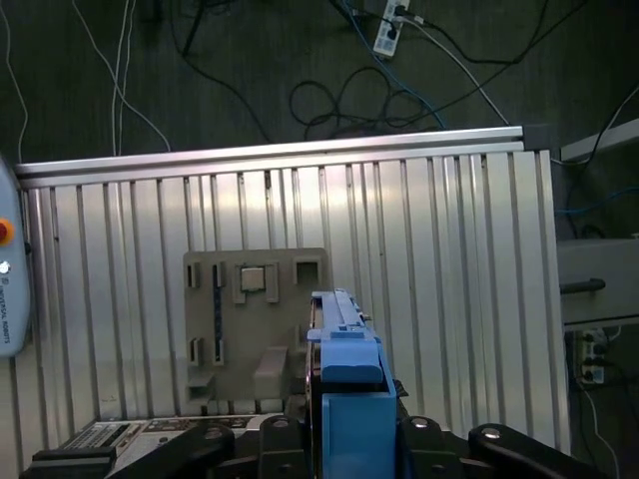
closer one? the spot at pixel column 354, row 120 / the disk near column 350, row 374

The disk near column 350, row 374

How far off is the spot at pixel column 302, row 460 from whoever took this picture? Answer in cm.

9.1 cm

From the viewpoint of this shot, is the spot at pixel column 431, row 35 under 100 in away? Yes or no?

Yes

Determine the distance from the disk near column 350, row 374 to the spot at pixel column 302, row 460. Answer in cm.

3.2 cm

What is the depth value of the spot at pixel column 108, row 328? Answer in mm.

581 mm

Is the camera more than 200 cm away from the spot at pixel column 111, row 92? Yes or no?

No

